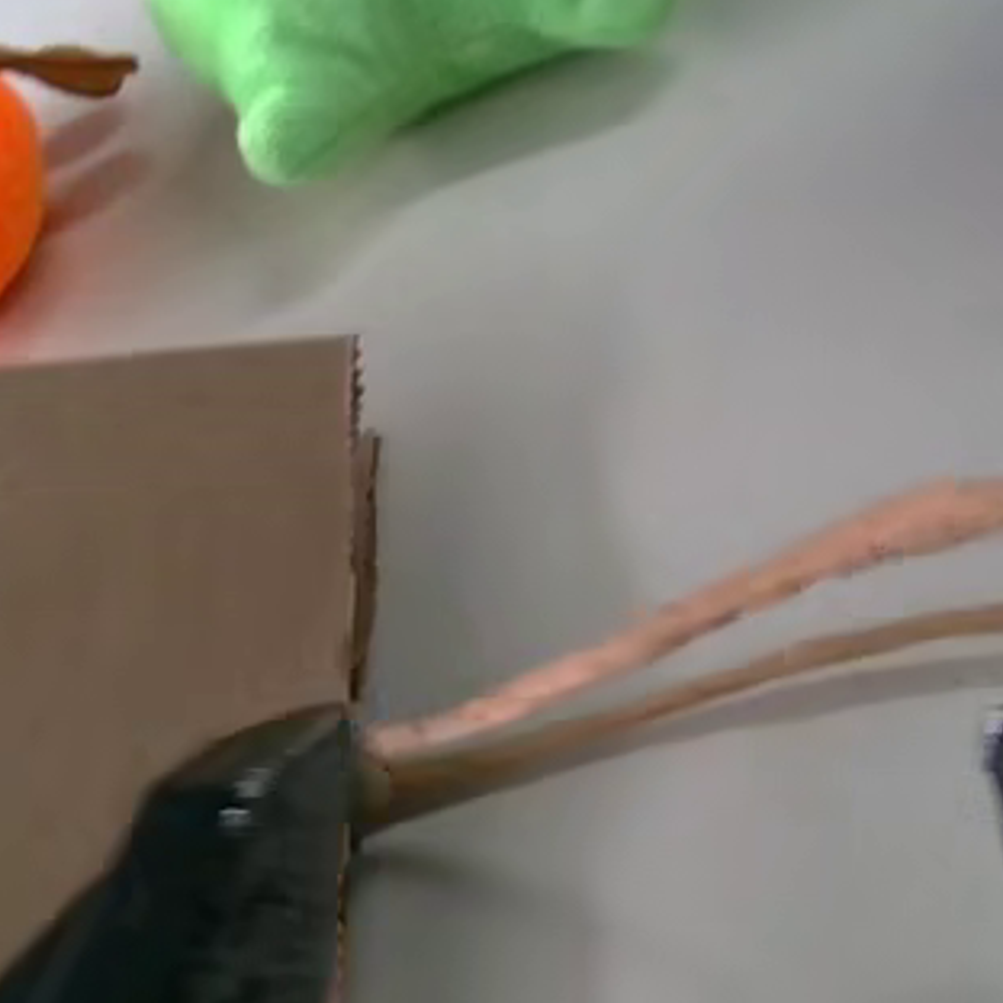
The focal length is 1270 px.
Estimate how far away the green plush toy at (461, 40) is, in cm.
20.5
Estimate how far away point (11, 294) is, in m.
0.23
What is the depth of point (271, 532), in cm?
14.6
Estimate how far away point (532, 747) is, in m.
0.13
